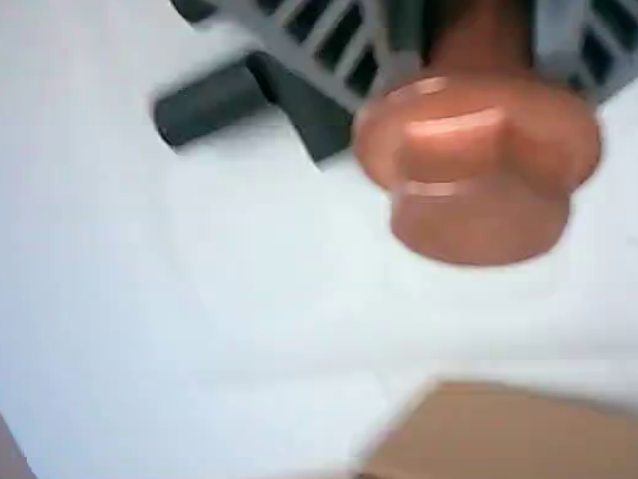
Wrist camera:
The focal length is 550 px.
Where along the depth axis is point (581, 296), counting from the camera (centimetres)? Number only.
33.2
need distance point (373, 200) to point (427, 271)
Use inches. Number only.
2.1
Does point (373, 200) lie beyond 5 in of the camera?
Yep
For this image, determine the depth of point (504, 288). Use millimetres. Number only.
328
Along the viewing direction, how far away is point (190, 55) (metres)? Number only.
0.320
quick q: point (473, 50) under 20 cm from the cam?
Yep
